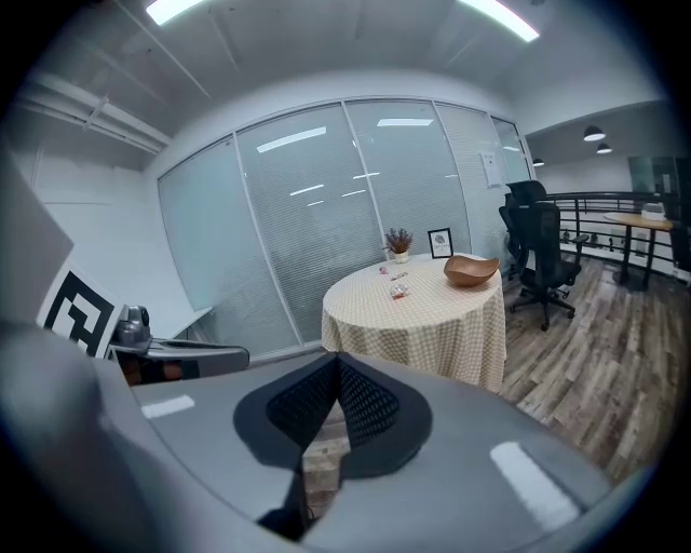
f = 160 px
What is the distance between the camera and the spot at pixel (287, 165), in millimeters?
Roughly 1270 millimeters.
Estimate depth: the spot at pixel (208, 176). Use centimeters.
Roughly 118 centimeters.
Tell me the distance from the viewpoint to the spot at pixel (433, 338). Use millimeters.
Roughly 473 millimeters.
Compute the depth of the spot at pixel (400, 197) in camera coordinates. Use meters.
Roughly 1.43 meters.
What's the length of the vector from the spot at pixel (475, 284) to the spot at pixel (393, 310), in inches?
Roughly 14 inches.
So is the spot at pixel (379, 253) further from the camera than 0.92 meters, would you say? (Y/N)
Y.
